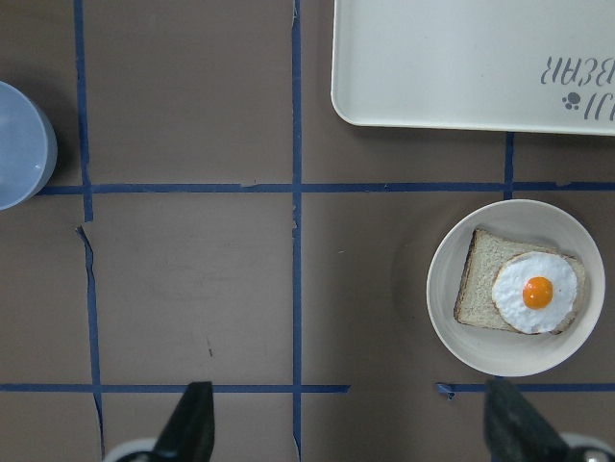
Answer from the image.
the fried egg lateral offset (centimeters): right by 23.4
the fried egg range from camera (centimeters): 48.8
